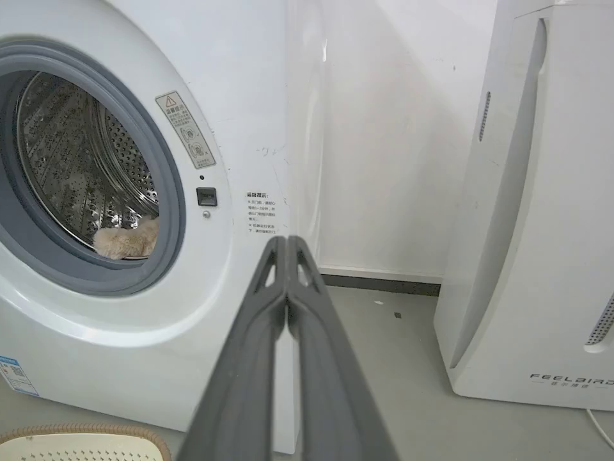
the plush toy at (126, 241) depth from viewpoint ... 52 cm
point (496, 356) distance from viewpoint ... 59 cm
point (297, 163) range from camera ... 35 cm
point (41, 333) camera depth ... 49 cm
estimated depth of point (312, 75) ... 45 cm
